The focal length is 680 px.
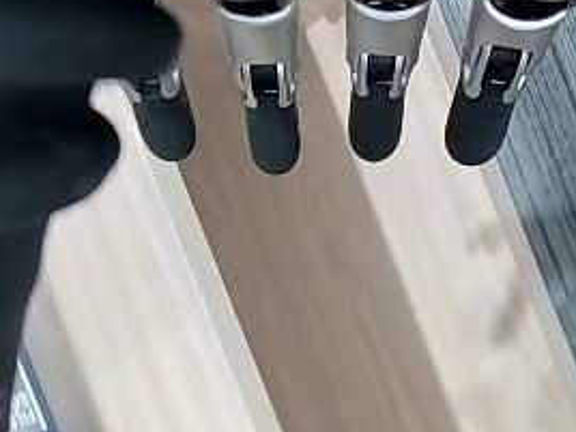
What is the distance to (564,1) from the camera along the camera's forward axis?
0.130m

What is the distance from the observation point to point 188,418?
31.8 centimetres

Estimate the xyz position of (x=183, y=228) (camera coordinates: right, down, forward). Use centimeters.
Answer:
(-4.9, 0.6, 31.5)

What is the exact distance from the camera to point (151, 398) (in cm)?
32.9

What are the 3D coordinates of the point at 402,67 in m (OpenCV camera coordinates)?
(0.027, -0.035, 0.172)

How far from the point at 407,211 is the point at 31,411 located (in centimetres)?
41.1

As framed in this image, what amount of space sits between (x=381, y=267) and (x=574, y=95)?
8.85 inches

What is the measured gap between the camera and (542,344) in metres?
0.602

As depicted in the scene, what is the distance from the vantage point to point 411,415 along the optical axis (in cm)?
66.5

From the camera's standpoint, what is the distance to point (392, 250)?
2.186 ft

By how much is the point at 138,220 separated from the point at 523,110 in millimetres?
457

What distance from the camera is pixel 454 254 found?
637 millimetres

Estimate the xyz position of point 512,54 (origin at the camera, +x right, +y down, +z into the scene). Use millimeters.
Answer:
(47, -33, 153)

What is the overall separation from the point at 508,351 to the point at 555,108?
0.732 feet

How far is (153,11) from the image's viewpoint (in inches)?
2.53

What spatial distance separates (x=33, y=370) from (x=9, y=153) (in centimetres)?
34.7

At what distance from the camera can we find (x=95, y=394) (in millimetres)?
349
